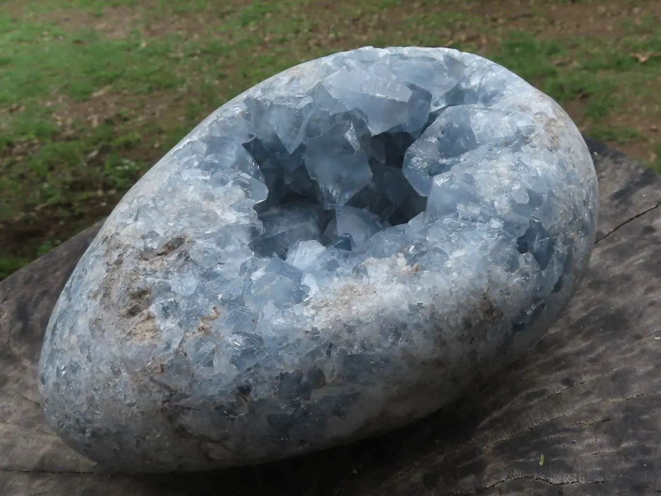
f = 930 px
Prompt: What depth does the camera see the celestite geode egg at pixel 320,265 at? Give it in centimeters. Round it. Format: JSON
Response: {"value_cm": 31}

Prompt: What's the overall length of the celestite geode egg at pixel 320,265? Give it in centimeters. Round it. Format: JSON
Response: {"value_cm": 20}

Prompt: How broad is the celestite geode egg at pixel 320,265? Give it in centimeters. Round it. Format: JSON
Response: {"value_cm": 12}

